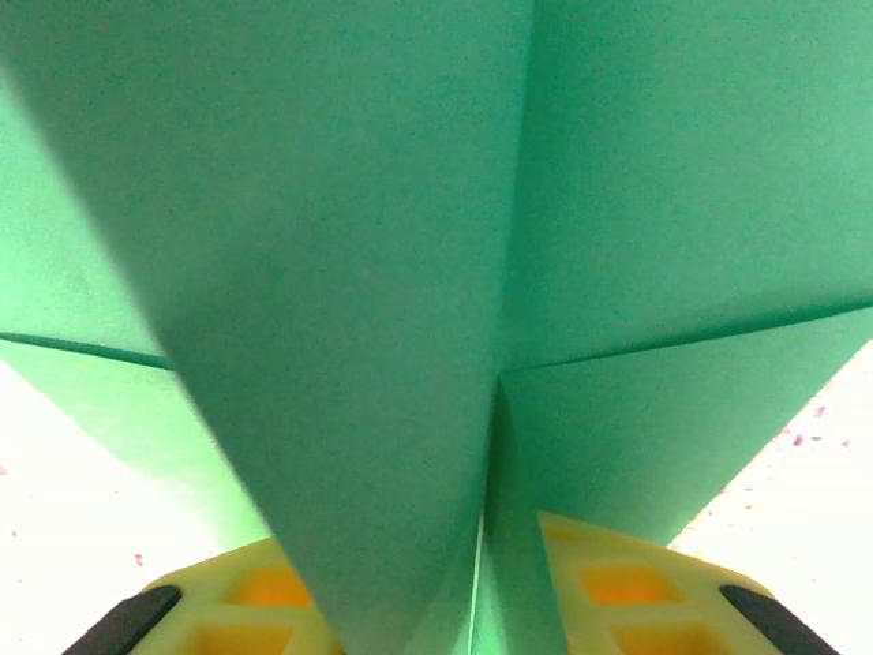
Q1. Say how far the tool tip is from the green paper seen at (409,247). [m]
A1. 0.055 metres.

